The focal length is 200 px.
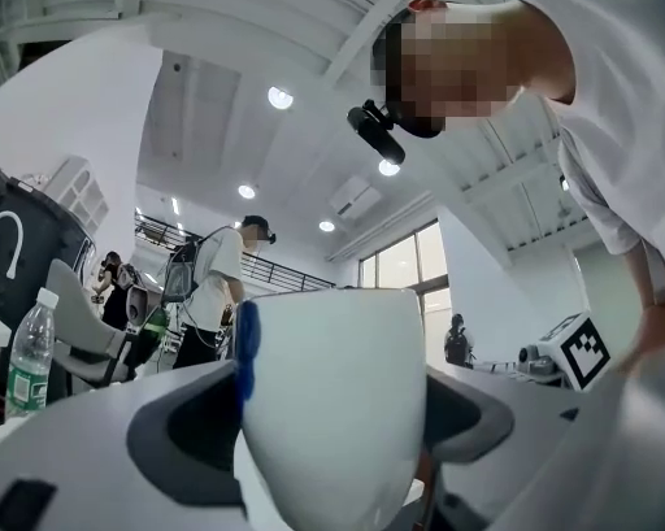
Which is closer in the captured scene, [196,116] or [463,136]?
[463,136]

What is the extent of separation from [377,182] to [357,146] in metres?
1.214

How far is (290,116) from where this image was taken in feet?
12.864

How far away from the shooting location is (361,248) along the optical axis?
22.217 ft

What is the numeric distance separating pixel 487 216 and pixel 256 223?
285.7cm

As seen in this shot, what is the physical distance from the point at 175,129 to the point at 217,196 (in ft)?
8.403

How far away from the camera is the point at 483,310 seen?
3.007m

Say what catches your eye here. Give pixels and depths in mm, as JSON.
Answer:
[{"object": "mug", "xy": [330, 383], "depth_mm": 53}]

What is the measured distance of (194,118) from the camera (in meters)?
3.764

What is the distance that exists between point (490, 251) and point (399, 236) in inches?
138.43

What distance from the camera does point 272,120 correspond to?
4056 millimetres

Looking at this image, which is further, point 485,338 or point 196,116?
point 196,116

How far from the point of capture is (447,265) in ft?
13.006

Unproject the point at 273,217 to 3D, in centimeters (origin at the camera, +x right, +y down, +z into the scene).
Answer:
(-211.7, -174.2, 678.0)

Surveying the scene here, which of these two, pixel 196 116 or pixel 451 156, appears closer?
pixel 451 156

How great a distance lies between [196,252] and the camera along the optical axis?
40.58 inches

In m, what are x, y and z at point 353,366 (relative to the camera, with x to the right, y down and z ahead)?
(0.007, 0.030, 0.054)

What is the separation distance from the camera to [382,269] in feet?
20.452
